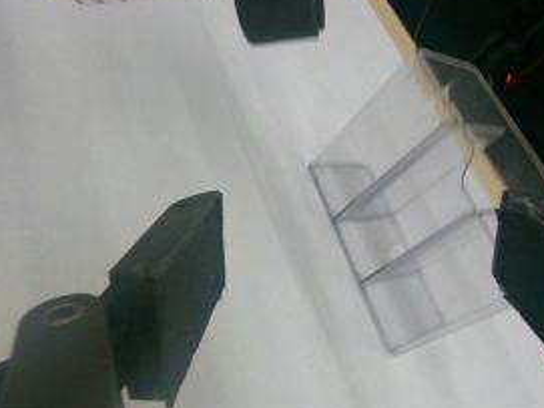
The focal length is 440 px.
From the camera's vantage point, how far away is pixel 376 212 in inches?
9.19

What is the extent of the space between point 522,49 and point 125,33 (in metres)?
1.420

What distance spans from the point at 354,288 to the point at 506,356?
0.128 m

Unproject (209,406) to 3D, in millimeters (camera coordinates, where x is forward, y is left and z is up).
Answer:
(175, 24, -79)

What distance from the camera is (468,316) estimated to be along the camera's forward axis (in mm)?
190

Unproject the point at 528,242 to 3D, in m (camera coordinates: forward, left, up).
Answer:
(0.083, -0.052, -0.008)

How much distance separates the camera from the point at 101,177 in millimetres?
205

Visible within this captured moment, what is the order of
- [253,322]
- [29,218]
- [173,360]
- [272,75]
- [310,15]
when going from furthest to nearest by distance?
[272,75], [253,322], [29,218], [310,15], [173,360]

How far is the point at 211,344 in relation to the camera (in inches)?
7.40

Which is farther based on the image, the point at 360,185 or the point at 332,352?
the point at 360,185

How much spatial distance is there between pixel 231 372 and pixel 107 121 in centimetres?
13.3

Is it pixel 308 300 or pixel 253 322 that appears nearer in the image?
pixel 253 322

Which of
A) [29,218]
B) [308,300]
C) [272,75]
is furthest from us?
[272,75]

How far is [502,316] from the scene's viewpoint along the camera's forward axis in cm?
29.8

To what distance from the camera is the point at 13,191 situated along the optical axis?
0.183 meters

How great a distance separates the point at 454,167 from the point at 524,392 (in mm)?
178

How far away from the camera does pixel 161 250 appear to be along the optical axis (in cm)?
7.5

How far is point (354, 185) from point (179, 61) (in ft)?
0.431

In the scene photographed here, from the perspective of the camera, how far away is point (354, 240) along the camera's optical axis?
24.8cm

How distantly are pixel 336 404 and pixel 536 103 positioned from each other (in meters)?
1.461

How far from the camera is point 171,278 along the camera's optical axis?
73mm

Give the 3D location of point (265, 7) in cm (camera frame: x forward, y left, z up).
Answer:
(12.7, 0.2, 5.8)

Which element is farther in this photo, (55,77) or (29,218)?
(55,77)
